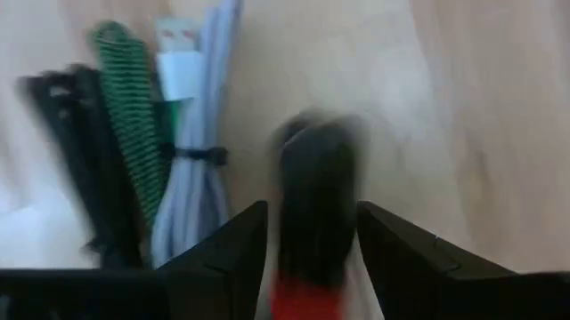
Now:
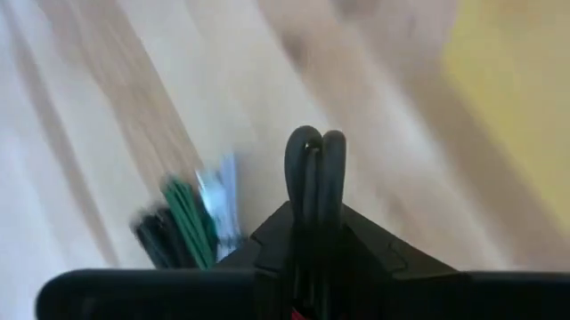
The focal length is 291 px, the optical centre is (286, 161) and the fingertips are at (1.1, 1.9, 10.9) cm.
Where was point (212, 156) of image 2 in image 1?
[191, 9]
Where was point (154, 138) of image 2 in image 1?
out of view
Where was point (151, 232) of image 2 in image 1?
[58, 102]
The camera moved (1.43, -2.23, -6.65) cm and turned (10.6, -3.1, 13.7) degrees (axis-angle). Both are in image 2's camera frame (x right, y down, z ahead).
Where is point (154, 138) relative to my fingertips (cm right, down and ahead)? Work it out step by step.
Match in image 1: out of view, so can't triangulate
Depth ≈ 20.9 cm
Right of the camera = (x - centre x) × depth / focal length = (154 - 286) × 20.9 / 291 = -9.5 cm
Down from the camera = (y - centre y) × depth / focal length = (138 - 161) × 20.9 / 291 = -1.7 cm
From the fingertips = (right, down, depth) - fingertips = (-9.5, -1.7, 20.9) - (1.1, 1.9, 10.9) = (-10.6, -3.6, 10.0) cm
If I closed now, would that point be between the fingertips? no
